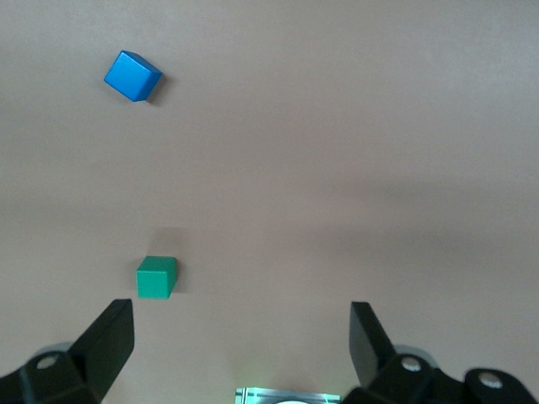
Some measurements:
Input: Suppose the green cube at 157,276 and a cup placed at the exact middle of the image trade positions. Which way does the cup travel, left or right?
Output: left
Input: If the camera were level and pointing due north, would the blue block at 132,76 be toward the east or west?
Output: west
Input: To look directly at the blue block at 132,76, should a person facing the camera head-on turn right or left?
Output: right
